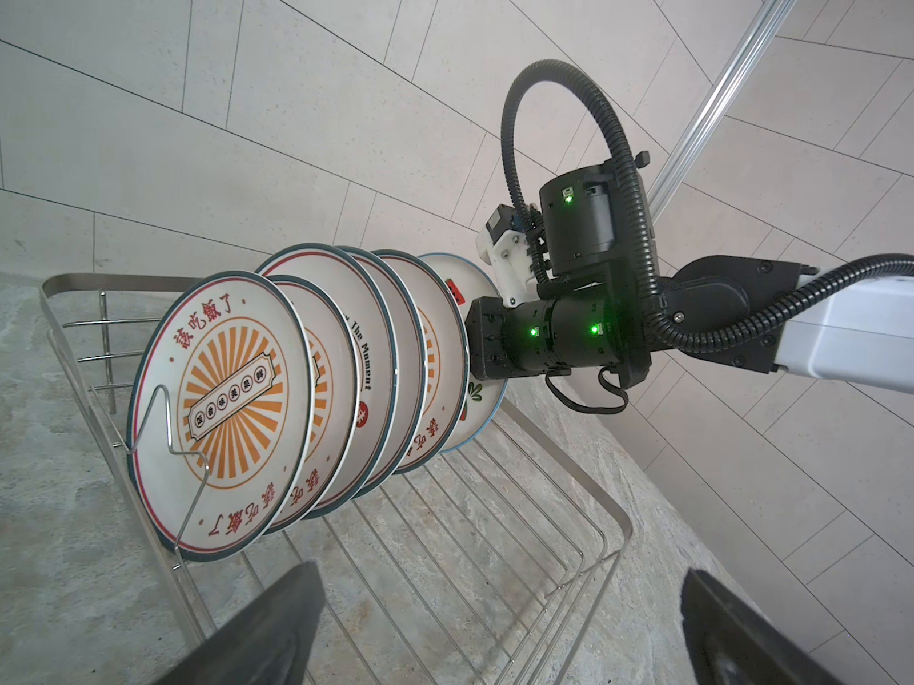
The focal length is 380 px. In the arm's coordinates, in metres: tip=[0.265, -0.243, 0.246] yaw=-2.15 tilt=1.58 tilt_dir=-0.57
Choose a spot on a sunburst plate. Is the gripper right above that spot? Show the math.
Sunburst plate: at (227, 409)
Where the gripper would land: below the picture
Offset right in the picture ≈ -0.145 m
Offset up in the picture ≈ 0.172 m
Picture right, in the arm's axes = (cos(yaw), sin(yaw)) = (cos(-2.15), sin(-2.15)) = (-0.547, -0.837)
Picture up, in the arm's axes = (-sin(yaw), cos(yaw)) = (0.837, -0.547)
Move = offset right × picture right + offset up × picture up = -0.145 × (-0.547, -0.837) + 0.172 × (0.837, -0.547) = (0.223, 0.027) m
New position = tip + move = (0.265, -0.243) + (0.223, 0.027) = (0.488, -0.216) m
Distance to move = √(0.223² + 0.027²) = 0.225 m
Lined up (within 0.02 m)? 0.225 ≥ 0.02, so no
